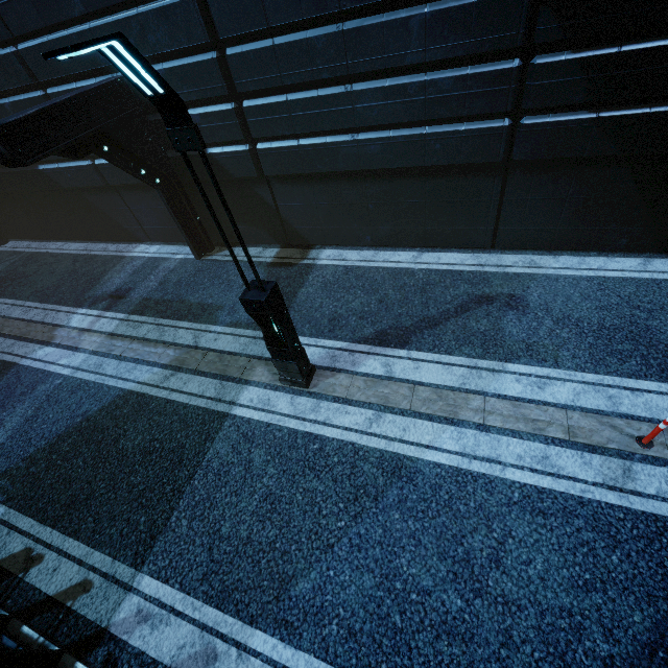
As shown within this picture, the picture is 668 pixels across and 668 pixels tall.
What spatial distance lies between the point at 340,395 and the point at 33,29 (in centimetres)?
1163

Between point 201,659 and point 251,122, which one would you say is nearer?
point 201,659

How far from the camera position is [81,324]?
398 inches

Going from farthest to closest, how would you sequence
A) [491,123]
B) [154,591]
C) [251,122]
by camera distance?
[251,122] > [491,123] > [154,591]

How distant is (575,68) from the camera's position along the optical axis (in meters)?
5.63

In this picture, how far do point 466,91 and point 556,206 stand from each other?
3.26m

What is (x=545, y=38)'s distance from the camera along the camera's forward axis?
5.48 m

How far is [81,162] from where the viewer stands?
10766mm

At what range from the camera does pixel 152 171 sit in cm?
930

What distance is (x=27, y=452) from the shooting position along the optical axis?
23.6ft

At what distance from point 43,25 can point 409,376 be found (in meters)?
12.0

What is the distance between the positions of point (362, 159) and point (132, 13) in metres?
5.73

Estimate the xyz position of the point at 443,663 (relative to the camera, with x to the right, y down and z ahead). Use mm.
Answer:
(1281, 3867, 3922)

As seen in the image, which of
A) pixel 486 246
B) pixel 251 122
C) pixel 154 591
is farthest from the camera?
pixel 486 246

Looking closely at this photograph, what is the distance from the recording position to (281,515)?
5359mm

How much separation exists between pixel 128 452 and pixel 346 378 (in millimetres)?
4603

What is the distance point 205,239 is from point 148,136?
317 cm

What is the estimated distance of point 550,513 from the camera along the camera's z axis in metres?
4.70

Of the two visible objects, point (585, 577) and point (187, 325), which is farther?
point (187, 325)

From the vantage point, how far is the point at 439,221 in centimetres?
862

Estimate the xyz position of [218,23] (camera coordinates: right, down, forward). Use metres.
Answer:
(-2.33, -6.28, 6.75)

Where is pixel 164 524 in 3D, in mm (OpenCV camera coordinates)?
(-2849, 3199, 5609)

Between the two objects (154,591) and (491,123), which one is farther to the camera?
(491,123)
